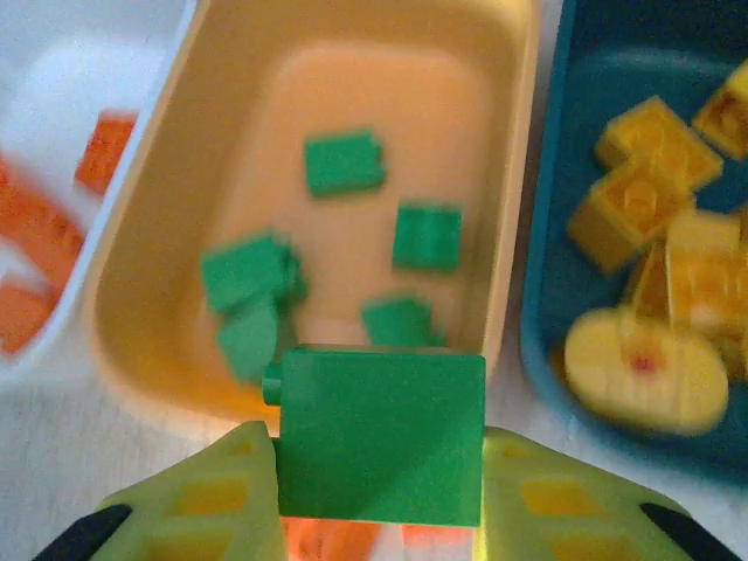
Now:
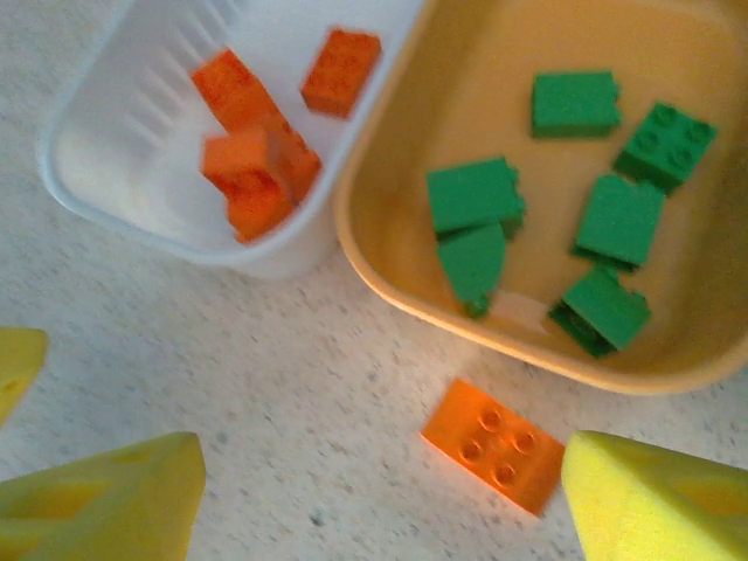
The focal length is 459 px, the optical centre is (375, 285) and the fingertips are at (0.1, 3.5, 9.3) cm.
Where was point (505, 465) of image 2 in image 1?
[306, 541]
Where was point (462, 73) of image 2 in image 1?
[240, 146]
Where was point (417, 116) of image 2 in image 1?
[185, 200]
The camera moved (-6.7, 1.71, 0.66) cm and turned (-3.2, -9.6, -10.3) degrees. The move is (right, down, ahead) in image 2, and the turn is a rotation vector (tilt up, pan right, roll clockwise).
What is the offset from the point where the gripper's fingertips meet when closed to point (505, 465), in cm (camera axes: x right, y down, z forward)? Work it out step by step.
In image 1: (306, 541)
Lens distortion: small
Without the rotation = (306, 541) rotated by (3.2, 9.6, 10.3) degrees = (344, 495)
Disparity in x = 344 − 505 = -161 px
Pixels from centre = 344 − 375 = -31 px
Depth = (focal length × move right − pixels from centre × move ahead) ÷ disparity = (459 × (-6.7) − (-31) × 0.66) ÷ (-161) = (-3075.3 − (-20.46)) ÷ (-161) = -3054.84 ÷ (-161) = 19.0 cm
Right of the camera = (x − centre x) × depth ÷ focal length = (505 − 375) × 19.0 ÷ 459 = 5.4 cm
Down from the camera = (y − centre y) × depth ÷ focal length = (465 − 285) × 19.0 ÷ 459 = 7.5 cm
Offset = (right, down, depth) − fingertips = (5.4, 7.5, 19.0) − (0.1, 3.5, 9.3) = (5.3, 4.0, 9.7) cm
Between the fingers? no
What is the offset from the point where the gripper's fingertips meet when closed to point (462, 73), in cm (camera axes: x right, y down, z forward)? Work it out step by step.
In image 1: (240, 146)
Lens distortion: small
Without the rotation = (240, 146) rotated by (3.2, 9.6, 10.3) degrees = (347, 107)
Disparity in x = 347 − 462 = -115 px
Pixels from centre = 347 − 375 = -28 px
Depth = (focal length × move right − pixels from centre × move ahead) ÷ disparity = (459 × (-6.7) − (-28) × 0.66) ÷ (-115) = (-3075.3 − (-18.48)) ÷ (-115) = -3056.82 ÷ (-115) = 26.6 cm
Right of the camera = (x − centre x) × depth ÷ focal length = (462 − 375) × 26.6 ÷ 459 = 5.0 cm
Down from the camera = (y − centre y) × depth ÷ focal length = (73 − 285) × 26.6 ÷ 459 = -12.3 cm
Offset = (right, down, depth) − fingertips = (5.0, -12.3, 26.6) − (0.1, 3.5, 9.3) = (4.9, -15.8, 17.3) cm
Between the fingers? no
